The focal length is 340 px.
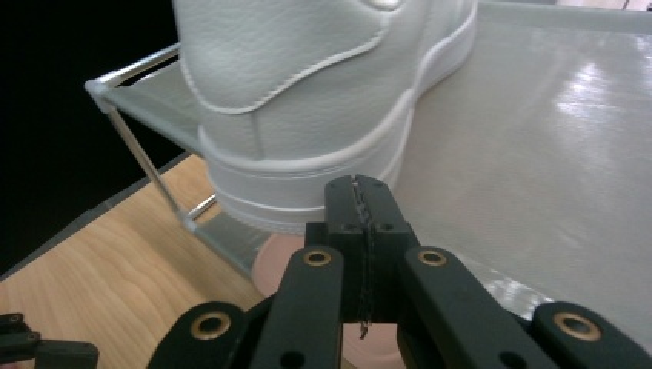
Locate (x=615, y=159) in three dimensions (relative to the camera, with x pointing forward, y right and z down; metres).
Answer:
(0.154, 0.135, -0.012)

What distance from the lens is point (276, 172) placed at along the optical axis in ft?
0.404

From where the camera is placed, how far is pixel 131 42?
104.7 cm

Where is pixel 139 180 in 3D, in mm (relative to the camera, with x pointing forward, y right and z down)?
(1292, -722, -13)

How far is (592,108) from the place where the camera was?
17.8cm

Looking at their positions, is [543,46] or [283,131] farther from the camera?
[543,46]

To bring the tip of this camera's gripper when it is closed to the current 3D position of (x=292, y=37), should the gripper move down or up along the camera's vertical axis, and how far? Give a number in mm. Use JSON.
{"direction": "up", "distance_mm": 50}

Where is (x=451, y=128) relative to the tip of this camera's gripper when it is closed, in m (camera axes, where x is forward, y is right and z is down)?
(0.073, 0.061, -0.037)

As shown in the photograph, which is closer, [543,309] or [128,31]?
[543,309]

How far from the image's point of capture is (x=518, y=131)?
0.175 m

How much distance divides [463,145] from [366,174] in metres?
0.072

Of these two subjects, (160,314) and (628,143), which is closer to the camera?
(628,143)

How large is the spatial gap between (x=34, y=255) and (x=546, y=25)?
4.898ft

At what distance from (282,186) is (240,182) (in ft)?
0.055

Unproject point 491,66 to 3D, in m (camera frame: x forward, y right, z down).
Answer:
(0.220, 0.110, -0.077)

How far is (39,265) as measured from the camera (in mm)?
405

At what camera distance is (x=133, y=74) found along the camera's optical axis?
29.9 centimetres

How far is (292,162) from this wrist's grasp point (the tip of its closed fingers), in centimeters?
2.7

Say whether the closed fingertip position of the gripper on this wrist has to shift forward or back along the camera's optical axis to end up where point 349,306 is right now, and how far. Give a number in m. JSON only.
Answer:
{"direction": "back", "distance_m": 0.033}

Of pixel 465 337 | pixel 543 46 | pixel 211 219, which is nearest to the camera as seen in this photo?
pixel 465 337

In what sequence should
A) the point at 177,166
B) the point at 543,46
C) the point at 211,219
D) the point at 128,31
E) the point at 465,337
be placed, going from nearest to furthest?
the point at 465,337
the point at 543,46
the point at 211,219
the point at 177,166
the point at 128,31

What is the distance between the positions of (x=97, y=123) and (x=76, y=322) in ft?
3.135

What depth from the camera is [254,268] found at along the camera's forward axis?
319 mm

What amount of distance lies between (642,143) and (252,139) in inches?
7.07

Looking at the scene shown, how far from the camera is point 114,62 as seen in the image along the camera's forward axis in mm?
1040

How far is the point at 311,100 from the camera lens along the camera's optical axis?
0.110m

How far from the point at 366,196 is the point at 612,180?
0.125 m
